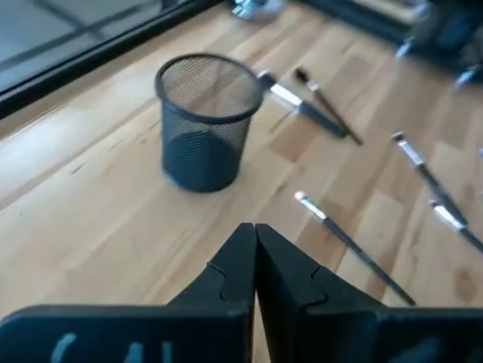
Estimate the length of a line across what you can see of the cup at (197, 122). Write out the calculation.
Real size ~ 12.4 cm
Endpoints: (177, 184), (219, 56)
Size in pixels = sqrt((219 - 177)**2 + (184 - 56)**2) = 135 px
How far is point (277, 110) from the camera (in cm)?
41.2
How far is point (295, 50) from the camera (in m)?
0.507
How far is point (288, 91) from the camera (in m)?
0.441
